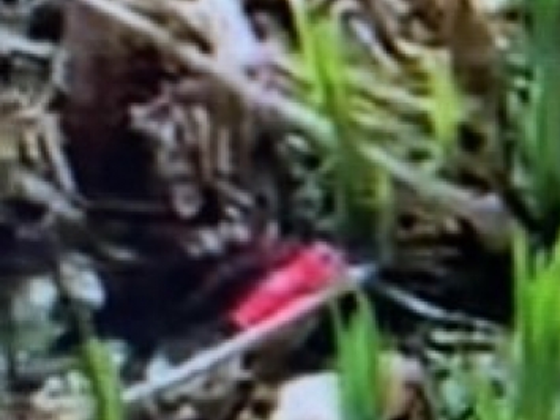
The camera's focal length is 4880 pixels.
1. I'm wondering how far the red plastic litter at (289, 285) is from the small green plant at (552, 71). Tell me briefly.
My estimate is 0.2 m.
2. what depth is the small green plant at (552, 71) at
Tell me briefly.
The small green plant at (552, 71) sits about 2.6 m away.
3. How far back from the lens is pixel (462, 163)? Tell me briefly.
About 2.7 m.
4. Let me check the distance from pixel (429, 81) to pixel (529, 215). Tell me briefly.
Close to 0.1 m.
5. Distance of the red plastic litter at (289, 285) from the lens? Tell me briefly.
Its depth is about 2.7 m.
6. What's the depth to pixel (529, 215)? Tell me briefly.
Around 2.7 m.
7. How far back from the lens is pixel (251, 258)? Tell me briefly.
Looks like 2.7 m.
